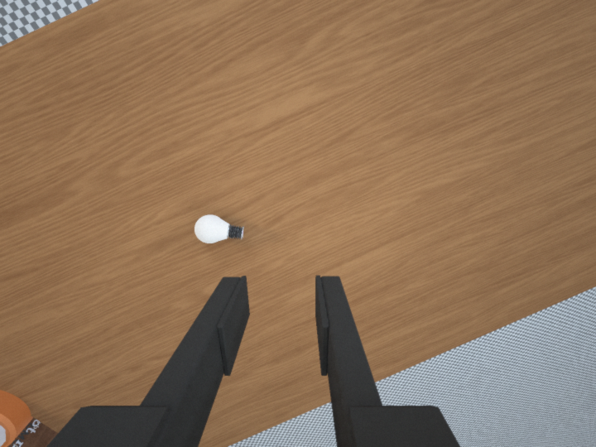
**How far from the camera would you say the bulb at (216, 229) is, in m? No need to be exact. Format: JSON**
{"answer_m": 0.20}

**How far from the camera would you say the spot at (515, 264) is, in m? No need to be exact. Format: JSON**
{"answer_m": 0.29}

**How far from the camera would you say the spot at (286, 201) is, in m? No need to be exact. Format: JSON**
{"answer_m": 0.22}

